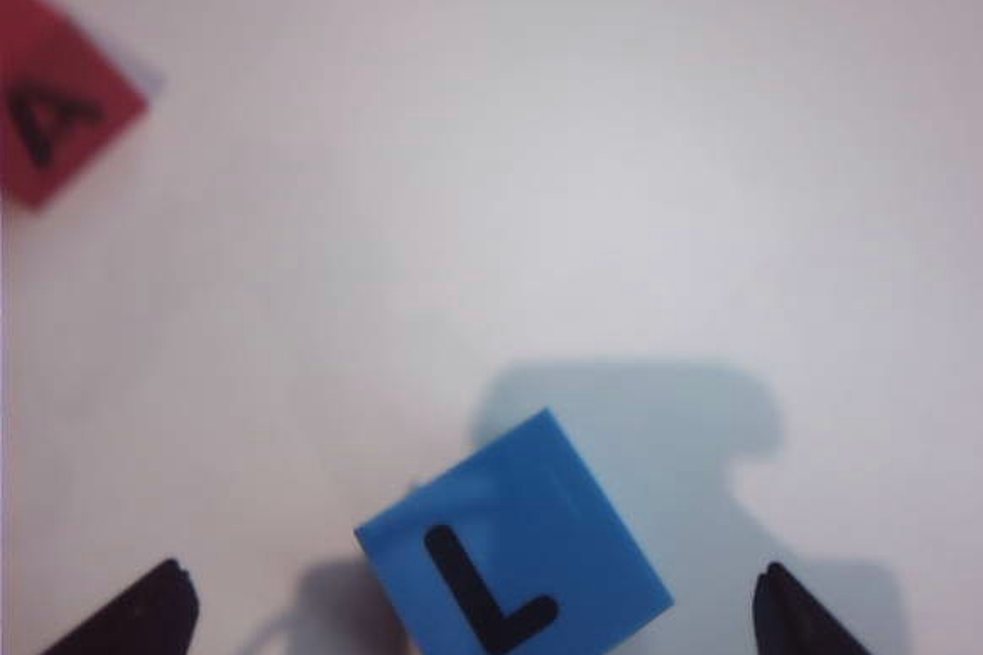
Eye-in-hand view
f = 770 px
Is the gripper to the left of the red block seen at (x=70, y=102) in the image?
No
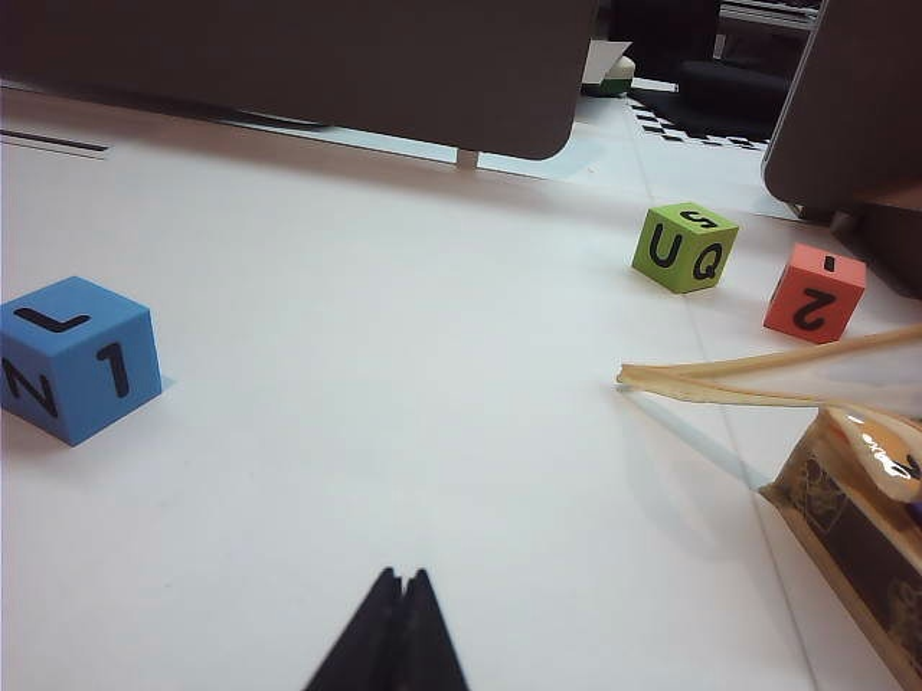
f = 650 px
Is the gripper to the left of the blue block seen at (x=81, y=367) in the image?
No
